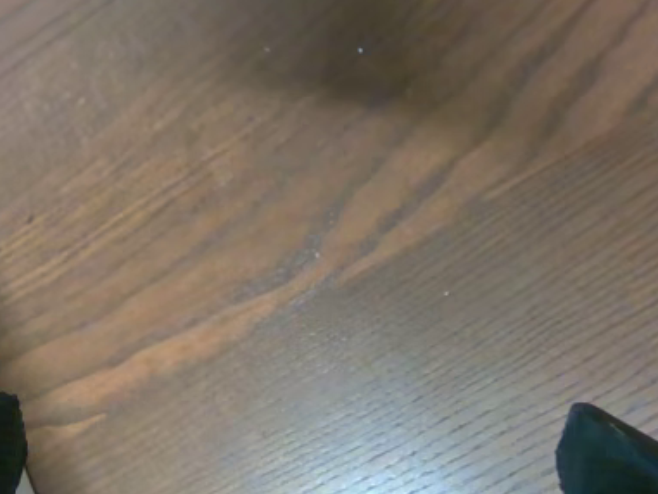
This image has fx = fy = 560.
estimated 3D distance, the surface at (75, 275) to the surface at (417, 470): 20 cm.
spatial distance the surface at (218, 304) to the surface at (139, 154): 9 cm.
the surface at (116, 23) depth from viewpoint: 29 cm.
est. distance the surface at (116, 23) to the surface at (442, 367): 24 cm.
